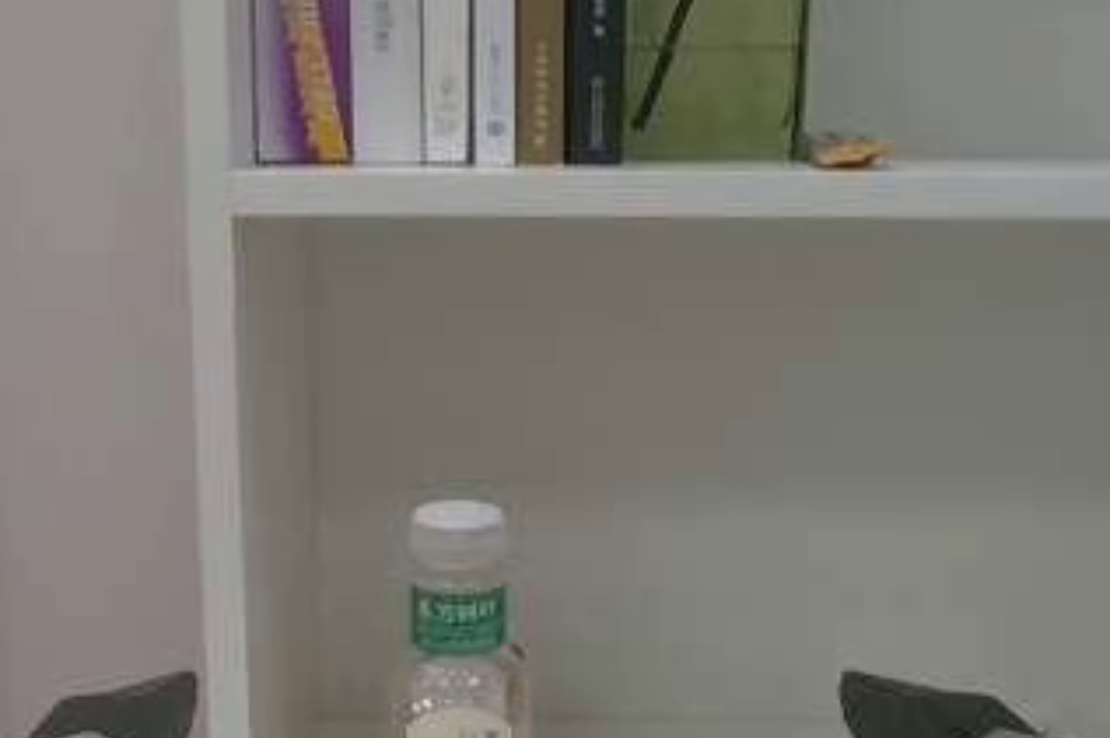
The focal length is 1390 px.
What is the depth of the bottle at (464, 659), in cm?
59.2
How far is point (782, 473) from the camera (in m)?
0.817
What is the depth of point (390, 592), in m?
0.833
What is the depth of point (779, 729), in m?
0.837
